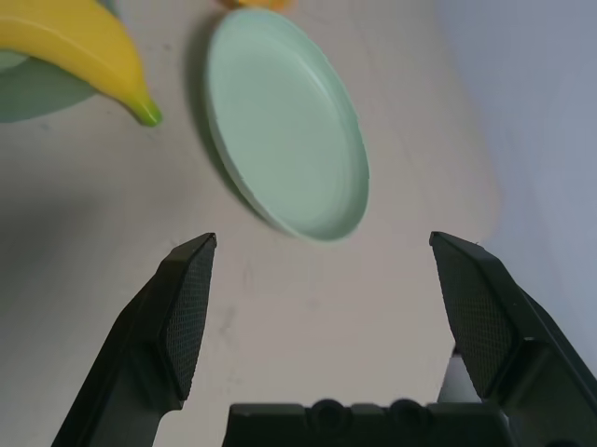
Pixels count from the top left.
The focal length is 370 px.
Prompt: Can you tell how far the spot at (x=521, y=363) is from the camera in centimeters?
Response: 7.8cm

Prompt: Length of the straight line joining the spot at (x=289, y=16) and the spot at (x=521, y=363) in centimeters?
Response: 32.1cm

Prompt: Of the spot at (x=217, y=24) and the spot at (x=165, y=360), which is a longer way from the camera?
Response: the spot at (x=217, y=24)

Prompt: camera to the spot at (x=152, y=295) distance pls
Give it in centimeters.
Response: 8.8cm

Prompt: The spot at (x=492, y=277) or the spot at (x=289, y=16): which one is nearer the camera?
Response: the spot at (x=492, y=277)

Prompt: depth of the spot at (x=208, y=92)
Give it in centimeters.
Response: 22.9cm

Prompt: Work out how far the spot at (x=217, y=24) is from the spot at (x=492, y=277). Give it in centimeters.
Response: 24.0cm

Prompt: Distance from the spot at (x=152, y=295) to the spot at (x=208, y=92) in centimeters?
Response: 17.4cm

